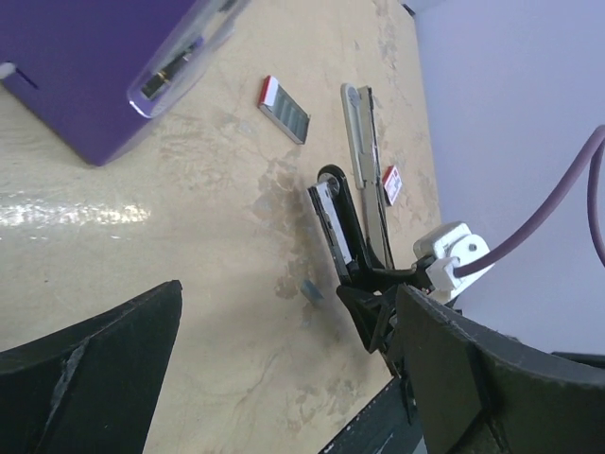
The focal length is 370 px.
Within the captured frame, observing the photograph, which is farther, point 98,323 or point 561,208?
point 561,208

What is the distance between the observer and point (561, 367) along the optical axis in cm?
7.1

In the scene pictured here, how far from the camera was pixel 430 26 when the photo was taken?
2.891ft

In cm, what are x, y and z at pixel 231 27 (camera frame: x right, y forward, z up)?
(-3.8, 17.9, 9.9)

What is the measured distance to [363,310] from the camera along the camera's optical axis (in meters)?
0.370

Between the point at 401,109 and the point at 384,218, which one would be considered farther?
the point at 401,109

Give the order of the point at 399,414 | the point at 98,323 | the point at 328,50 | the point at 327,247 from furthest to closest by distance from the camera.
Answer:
1. the point at 399,414
2. the point at 328,50
3. the point at 327,247
4. the point at 98,323

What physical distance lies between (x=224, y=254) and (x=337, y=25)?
15.87 inches

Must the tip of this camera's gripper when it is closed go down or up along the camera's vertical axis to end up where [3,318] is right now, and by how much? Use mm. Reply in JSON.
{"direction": "down", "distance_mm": 22}

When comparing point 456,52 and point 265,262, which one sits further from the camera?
point 456,52

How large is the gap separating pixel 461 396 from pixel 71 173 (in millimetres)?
240

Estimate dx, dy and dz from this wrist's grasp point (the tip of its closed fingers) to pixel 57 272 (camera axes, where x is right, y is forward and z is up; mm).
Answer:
(-138, 64, -1)

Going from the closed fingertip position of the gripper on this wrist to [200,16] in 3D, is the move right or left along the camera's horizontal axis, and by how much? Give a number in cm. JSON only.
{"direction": "left", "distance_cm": 3.6}

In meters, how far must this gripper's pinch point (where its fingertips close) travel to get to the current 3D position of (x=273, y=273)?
0.220

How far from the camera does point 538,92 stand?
76.3 cm

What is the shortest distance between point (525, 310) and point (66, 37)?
909mm

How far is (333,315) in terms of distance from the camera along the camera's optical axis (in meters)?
0.447

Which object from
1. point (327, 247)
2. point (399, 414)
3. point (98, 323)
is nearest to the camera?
point (98, 323)

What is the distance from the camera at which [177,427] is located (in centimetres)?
26.4

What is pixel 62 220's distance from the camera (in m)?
0.218

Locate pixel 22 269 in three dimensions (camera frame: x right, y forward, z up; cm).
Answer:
(-15.7, 19.9, -2.1)

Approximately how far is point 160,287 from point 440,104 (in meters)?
0.890

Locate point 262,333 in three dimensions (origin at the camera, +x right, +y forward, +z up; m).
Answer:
(-0.043, 0.345, -0.097)

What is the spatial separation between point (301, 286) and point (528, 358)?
0.330 meters

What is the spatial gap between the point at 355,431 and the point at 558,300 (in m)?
0.574

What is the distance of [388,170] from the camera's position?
0.622 meters

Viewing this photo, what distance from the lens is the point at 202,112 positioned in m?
0.314
